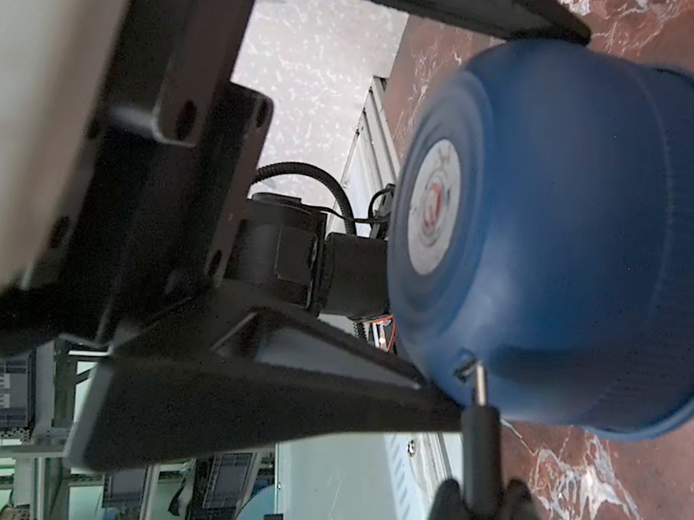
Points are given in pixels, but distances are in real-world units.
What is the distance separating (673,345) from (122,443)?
0.102 m

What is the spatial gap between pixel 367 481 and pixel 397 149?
0.942 feet

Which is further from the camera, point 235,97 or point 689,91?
point 235,97

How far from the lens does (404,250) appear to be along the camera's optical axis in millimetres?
139

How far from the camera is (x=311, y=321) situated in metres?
0.156

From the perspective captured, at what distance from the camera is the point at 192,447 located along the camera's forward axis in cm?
11.4

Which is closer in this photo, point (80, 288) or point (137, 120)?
point (137, 120)

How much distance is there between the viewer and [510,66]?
10.6 cm

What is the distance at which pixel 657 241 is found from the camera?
90mm

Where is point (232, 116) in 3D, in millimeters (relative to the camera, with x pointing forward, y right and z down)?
(149, -28, -35)

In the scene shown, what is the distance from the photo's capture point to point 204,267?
15.4 centimetres

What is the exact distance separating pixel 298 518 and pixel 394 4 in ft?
2.280

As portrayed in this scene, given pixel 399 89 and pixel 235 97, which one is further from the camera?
pixel 399 89

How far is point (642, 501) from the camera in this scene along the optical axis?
0.192 m

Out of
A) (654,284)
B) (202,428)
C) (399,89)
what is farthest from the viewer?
(399,89)

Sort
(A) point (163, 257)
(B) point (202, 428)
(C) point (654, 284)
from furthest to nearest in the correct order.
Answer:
(A) point (163, 257) > (B) point (202, 428) > (C) point (654, 284)

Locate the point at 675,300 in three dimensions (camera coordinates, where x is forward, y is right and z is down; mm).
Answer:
(93, 62, 8)

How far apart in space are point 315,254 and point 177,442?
0.328 metres

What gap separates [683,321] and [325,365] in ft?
0.283

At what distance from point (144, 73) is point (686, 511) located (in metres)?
0.198

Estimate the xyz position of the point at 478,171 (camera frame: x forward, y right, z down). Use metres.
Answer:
(0.105, 0.026, -0.016)

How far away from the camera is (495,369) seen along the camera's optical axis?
10.5cm

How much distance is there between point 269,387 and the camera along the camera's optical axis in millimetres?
114
